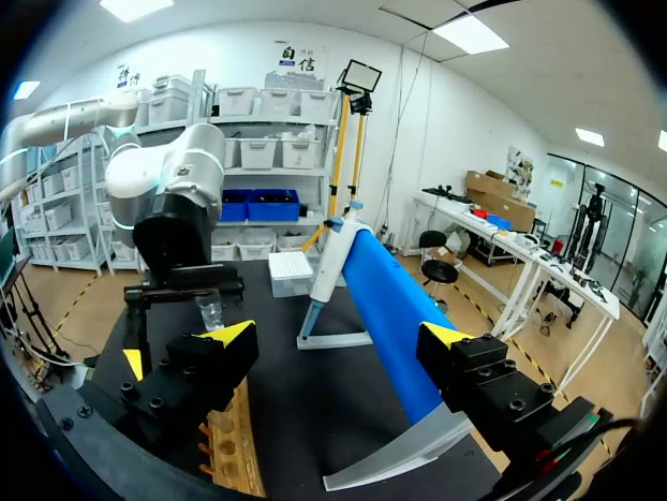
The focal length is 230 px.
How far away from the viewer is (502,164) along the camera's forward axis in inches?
112.11

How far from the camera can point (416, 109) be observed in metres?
2.19

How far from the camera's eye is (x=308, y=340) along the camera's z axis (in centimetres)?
42.2

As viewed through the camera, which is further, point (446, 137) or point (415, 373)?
point (446, 137)

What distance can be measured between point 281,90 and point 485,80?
2.85 meters

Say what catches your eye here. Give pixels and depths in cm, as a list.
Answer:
- white tip box (290,271): 56.4 cm
- white pipette (326,264): 29.3 cm

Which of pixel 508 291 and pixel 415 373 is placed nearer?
pixel 415 373

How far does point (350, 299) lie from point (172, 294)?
460mm

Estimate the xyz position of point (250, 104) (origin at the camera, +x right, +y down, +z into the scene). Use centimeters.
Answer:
(-63.7, -109.5, 136.9)

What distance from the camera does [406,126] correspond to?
2.25m

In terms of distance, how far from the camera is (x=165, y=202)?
143 mm

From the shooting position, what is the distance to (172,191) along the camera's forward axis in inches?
7.99

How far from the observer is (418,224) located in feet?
9.25

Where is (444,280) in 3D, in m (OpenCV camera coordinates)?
(0.837, 0.231, 1.559)

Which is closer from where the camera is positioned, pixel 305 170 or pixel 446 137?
pixel 305 170

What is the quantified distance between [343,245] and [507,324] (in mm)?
1937

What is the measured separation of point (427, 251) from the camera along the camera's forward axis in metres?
2.25

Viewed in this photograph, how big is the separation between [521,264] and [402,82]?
10.541 feet
